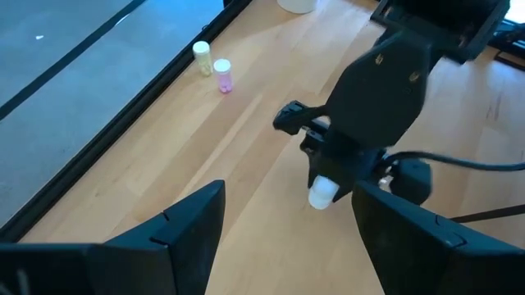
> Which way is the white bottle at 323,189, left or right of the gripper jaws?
Right.
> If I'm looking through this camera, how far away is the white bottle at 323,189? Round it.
Approximately 34 centimeters.
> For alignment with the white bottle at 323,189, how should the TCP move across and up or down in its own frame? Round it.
Right 6 centimeters, then down 11 centimeters.
